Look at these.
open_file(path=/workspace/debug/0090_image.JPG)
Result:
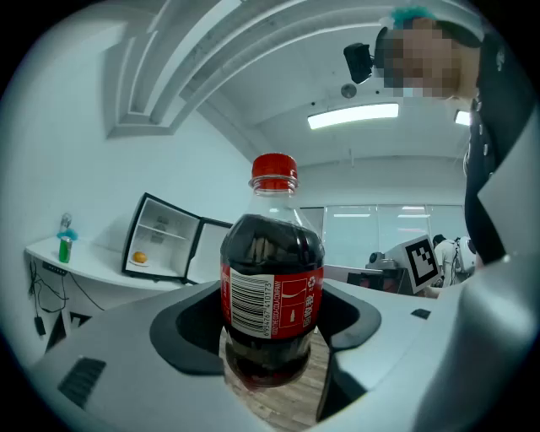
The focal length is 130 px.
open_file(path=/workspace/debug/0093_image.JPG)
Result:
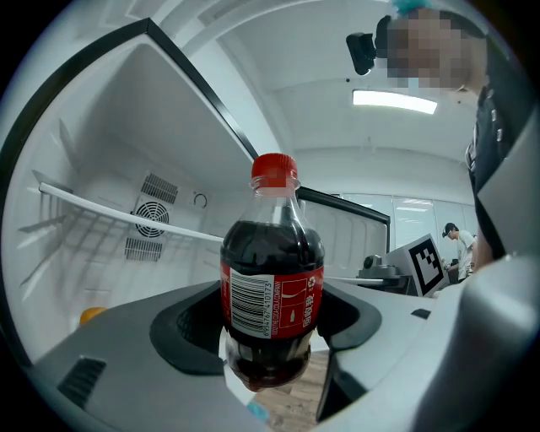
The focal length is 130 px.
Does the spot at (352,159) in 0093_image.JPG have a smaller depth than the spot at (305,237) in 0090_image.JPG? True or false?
false
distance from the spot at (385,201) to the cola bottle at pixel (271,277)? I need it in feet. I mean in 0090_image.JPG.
approximately 9.8 ft
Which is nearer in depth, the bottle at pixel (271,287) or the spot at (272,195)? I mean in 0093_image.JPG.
the bottle at pixel (271,287)
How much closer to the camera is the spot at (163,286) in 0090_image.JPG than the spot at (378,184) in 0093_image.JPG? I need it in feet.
4.9 ft
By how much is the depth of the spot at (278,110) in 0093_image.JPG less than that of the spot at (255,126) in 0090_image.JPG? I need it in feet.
1.2 ft
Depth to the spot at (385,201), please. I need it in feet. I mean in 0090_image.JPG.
approximately 6.5 ft
